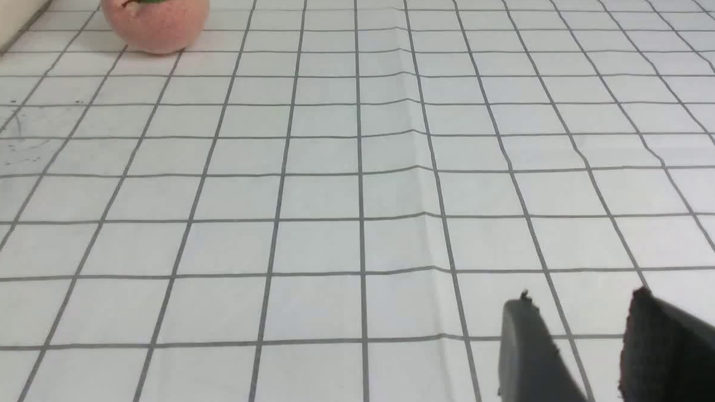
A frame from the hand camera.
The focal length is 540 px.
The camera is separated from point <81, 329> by 9.8 inches.
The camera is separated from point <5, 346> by 9.6 inches.
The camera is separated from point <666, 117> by 14.6 inches.
